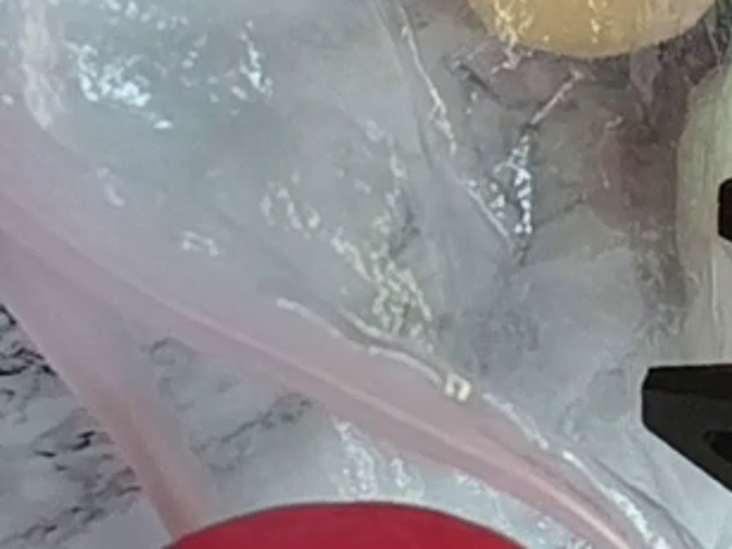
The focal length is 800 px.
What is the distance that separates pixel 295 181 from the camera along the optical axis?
7.14 inches

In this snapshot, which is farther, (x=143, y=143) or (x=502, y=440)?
(x=502, y=440)

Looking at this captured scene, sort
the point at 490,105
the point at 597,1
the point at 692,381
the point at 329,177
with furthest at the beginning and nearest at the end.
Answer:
the point at 490,105
the point at 329,177
the point at 597,1
the point at 692,381

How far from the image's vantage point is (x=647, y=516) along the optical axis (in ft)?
0.706

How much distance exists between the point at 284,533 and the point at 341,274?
10.3 centimetres

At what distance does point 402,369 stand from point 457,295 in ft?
0.078

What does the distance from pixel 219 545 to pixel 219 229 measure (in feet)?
0.321

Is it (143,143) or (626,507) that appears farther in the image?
(626,507)

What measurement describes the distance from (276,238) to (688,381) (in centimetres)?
9.2

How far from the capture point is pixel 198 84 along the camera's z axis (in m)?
0.174

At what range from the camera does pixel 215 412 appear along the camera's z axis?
0.166 metres

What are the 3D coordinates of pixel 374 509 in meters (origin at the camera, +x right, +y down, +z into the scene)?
(0.001, 0.027, 0.090)

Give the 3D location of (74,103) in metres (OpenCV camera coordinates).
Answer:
(-0.062, -0.036, 0.161)

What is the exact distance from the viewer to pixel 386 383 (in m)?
0.184

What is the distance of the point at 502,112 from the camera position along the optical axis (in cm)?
21.0

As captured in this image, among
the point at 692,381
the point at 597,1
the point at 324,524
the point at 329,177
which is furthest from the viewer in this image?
the point at 329,177

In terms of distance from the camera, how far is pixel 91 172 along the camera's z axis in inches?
6.33

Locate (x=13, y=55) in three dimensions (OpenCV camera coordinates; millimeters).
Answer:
(-75, -47, 156)

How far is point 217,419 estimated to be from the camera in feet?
0.545

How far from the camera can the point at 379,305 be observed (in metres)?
0.186

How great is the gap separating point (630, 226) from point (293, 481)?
0.404ft

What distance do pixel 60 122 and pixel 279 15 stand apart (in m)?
0.059

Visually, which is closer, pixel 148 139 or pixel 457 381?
pixel 148 139
